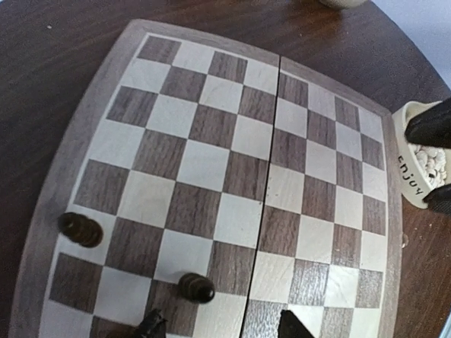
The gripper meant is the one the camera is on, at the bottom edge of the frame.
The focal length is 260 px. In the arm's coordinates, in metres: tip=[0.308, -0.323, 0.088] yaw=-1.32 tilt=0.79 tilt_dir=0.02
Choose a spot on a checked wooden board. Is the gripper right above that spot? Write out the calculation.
Checked wooden board: pixel (223, 163)
Where the gripper would land: (204, 307)
Error right in the image ≈ 0.011 m
Error up in the image ≈ 0.091 m
Image right, in the arm's axes = (cos(yaw), sin(yaw)) = (cos(-1.32), sin(-1.32)) = (0.248, -0.969)
Image up, in the arm's axes = (-sin(yaw), cos(yaw)) = (0.969, 0.248)
Move = error right × image right + error up × image up = 0.011 × (0.248, -0.969) + 0.091 × (0.969, 0.248) = (0.091, 0.012) m
Target = tip + move = (0.308, -0.323) + (0.091, 0.012) = (0.399, -0.311) m
Distance to move = √(0.091² + 0.012²) = 0.092 m
Lined up (within 0.02 m)? 0.092 ≥ 0.02, so no
